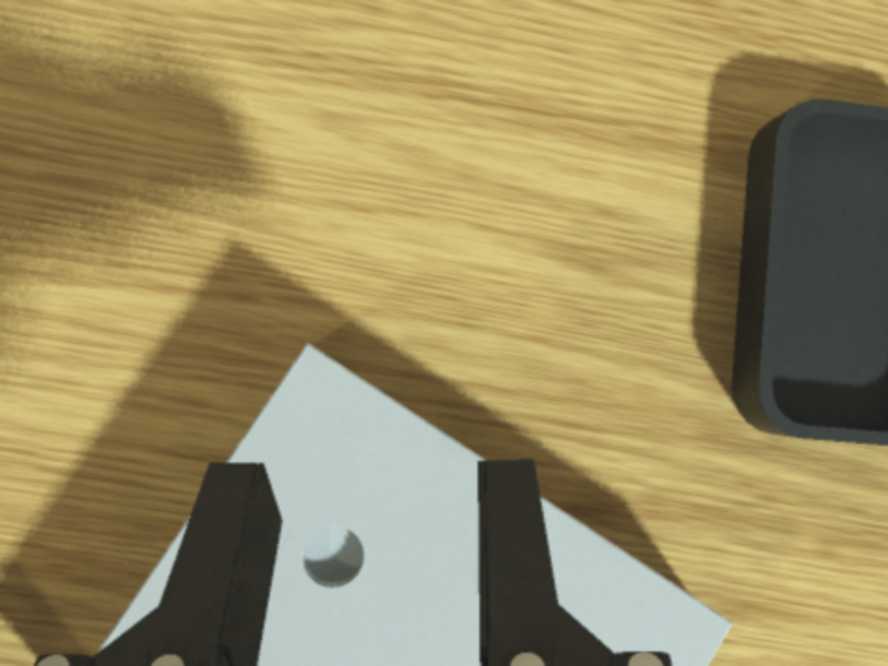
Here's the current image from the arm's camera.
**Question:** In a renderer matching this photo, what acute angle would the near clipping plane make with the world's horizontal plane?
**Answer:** 7 deg.

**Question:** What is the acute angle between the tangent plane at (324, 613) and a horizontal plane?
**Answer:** 0 deg.

